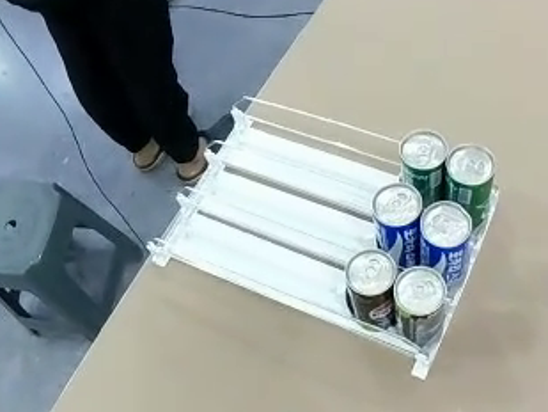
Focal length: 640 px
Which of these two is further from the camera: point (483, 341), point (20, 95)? Point (20, 95)
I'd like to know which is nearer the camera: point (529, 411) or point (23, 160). Point (529, 411)
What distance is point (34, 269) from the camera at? 1.445 m
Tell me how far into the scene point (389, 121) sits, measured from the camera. 0.863 m
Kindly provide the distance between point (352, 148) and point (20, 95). 1.919 m
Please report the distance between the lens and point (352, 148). 0.853 m
